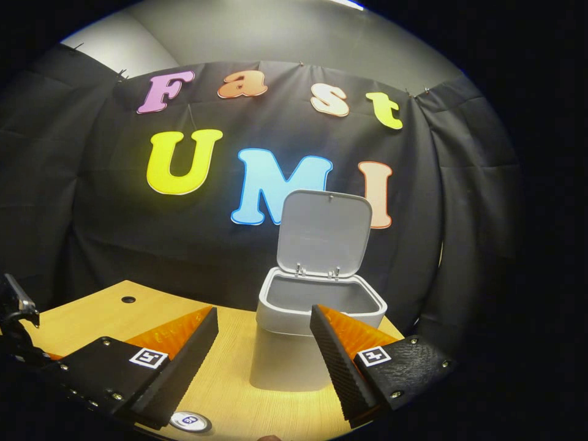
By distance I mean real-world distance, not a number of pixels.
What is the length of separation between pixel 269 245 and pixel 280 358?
0.451 metres

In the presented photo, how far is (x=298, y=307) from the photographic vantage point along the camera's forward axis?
422 mm

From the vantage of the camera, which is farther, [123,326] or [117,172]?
[117,172]

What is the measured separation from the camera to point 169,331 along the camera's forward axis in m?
0.081

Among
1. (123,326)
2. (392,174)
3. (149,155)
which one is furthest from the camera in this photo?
(392,174)

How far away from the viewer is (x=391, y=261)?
0.736m

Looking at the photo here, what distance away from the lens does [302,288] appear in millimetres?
418

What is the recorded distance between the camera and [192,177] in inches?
23.47

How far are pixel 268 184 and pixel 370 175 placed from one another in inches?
15.83

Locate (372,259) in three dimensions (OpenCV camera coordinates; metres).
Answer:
(0.320, 0.172, 0.722)

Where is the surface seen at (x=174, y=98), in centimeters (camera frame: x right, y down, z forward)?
(-48.1, -61.1, 55.6)

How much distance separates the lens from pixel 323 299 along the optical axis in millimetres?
425

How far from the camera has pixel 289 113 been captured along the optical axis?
26.07 inches

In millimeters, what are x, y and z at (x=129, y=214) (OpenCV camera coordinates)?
(-631, -31, 555)

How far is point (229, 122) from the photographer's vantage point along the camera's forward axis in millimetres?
620

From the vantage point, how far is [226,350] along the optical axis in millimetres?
379

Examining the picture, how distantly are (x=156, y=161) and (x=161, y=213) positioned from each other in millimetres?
229

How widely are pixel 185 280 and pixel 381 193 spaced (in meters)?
0.854

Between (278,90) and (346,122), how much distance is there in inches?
12.76

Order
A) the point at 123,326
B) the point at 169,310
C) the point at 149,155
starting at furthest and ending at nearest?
1. the point at 149,155
2. the point at 169,310
3. the point at 123,326

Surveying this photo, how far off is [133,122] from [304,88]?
30.55 inches

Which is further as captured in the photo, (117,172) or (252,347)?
(117,172)
